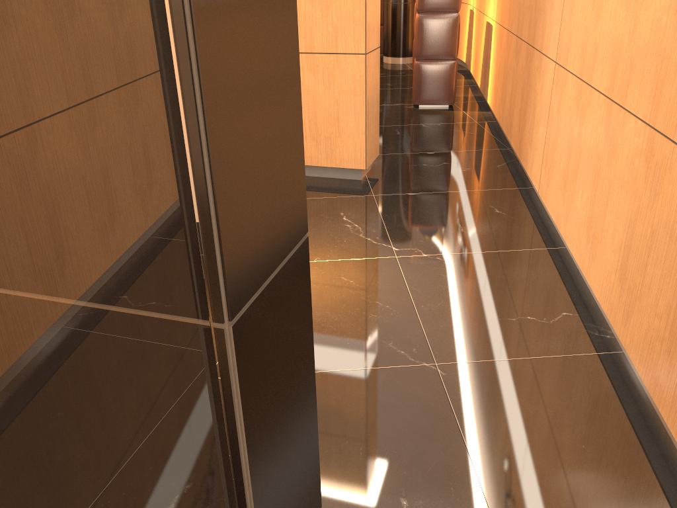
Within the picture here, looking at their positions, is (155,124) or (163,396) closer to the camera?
(155,124)

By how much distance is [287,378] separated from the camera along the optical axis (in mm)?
1311

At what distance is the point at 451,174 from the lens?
4575 millimetres

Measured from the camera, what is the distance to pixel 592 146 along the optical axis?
2.77 metres

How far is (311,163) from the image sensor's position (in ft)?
14.8

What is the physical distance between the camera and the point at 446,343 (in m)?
2.54

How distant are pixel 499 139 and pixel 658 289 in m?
3.68

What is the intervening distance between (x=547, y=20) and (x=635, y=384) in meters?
2.51

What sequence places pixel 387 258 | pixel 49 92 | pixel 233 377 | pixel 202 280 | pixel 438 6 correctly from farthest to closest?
pixel 438 6 > pixel 387 258 > pixel 233 377 > pixel 202 280 > pixel 49 92

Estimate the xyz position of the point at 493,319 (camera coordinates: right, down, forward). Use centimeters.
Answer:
(71, 30, 270)

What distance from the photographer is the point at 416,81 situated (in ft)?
21.7

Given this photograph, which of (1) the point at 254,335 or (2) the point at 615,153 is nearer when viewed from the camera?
(1) the point at 254,335

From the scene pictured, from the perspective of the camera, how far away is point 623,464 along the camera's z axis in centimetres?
191

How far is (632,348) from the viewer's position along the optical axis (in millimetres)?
2226

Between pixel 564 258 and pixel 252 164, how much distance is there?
8.65 ft

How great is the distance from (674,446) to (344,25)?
3.19 metres

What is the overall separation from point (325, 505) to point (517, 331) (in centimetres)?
125

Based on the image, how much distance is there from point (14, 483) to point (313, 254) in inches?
113

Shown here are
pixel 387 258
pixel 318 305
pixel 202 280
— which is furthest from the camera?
pixel 387 258

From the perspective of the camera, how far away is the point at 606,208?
2.55m

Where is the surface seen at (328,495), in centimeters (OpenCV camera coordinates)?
(-3, 75, 182)

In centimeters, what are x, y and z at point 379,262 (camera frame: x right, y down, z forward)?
(23, 5, 325)

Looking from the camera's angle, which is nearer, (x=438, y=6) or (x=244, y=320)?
(x=244, y=320)
